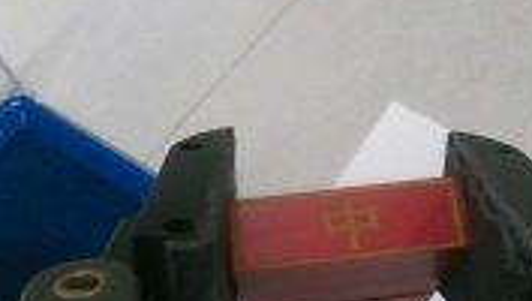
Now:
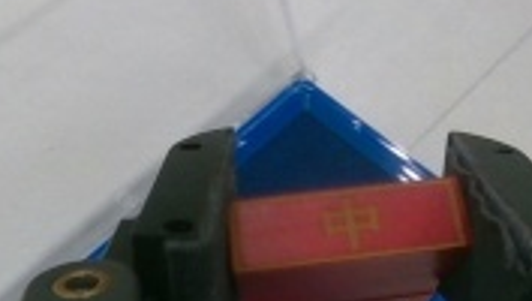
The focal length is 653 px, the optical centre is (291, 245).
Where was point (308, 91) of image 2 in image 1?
[22, 108]
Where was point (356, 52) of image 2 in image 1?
[98, 55]
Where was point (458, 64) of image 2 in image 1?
[207, 54]
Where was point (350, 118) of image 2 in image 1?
[70, 130]
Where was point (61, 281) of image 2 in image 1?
on the gripper
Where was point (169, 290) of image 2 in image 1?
on the gripper
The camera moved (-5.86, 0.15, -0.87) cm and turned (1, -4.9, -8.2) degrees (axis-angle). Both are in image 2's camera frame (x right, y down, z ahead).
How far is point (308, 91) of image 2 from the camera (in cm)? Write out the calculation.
Match in image 1: (22, 108)
Lens distortion: small
With the camera's turn undone = (22, 108) rotated by (-1, 4.9, 8.2) degrees = (106, 92)
Shift in x = 106 - 308 = -202 px
Pixels from centre = 106 - 291 = -185 px
Depth = (focal length * move right - pixels from centre * move ahead) / shift = (653 * (-5.86) - (-185) * (-0.87)) / (-202) = (-3826.58 - 160.95) / (-202) = -3987.53 / (-202) = 19.7 cm
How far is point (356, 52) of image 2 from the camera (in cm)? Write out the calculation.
Match in image 1: (98, 55)
Lens distortion: small
With the camera's turn undone = (98, 55) rotated by (-1, 4.9, 8.2) degrees = (185, 50)
Shift in x = 185 - 356 = -171 px
Pixels from centre = 185 - 291 = -106 px
Depth = (focal length * move right - pixels from centre * move ahead) / shift = (653 * (-5.86) - (-106) * (-0.87)) / (-171) = (-3826.58 - 92.22) / (-171) = -3918.8 / (-171) = 22.9 cm
